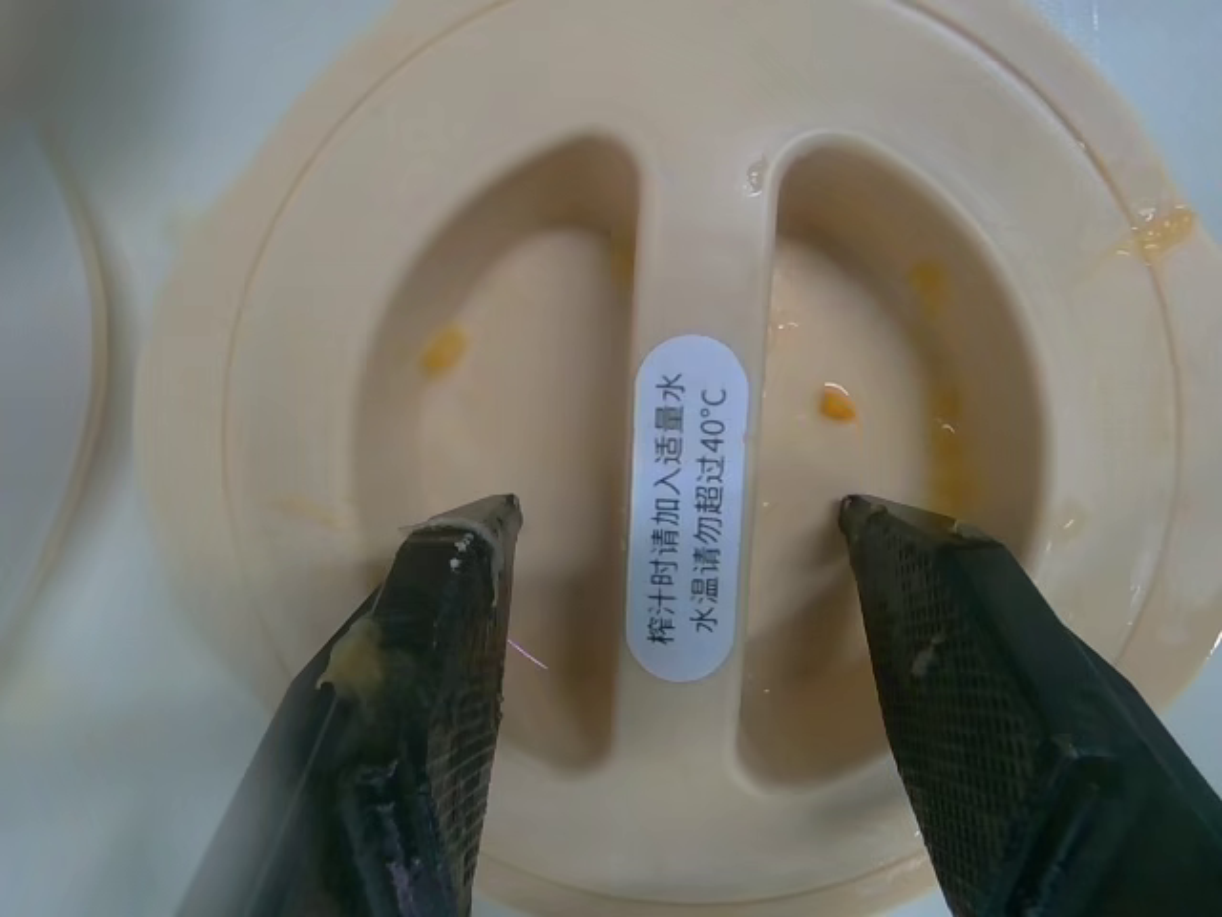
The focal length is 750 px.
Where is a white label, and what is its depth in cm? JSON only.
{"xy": [694, 400], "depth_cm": 8.2}
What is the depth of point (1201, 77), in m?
0.099
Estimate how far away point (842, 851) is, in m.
0.089
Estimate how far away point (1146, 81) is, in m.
0.100
